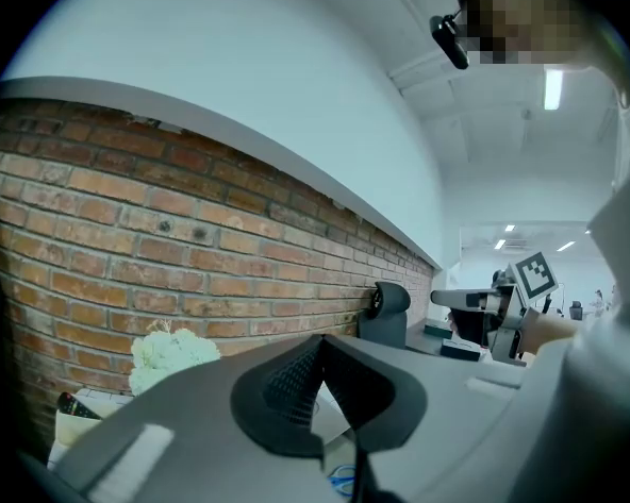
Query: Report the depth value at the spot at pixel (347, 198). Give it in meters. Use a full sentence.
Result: The z-distance from the camera to the spot at pixel (347, 198) is 0.522 m.
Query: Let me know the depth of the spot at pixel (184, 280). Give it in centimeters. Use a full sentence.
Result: The camera sees the spot at pixel (184, 280) at a depth of 31.1 cm.
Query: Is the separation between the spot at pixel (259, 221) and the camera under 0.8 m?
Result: yes
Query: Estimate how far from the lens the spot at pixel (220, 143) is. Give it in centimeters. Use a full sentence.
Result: The spot at pixel (220, 143) is at a depth of 34.6 cm.
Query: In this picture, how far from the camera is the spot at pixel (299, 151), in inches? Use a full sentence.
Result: From the viewpoint of this photo, the spot at pixel (299, 151) is 13.7 in away.
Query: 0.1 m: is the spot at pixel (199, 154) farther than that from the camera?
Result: yes
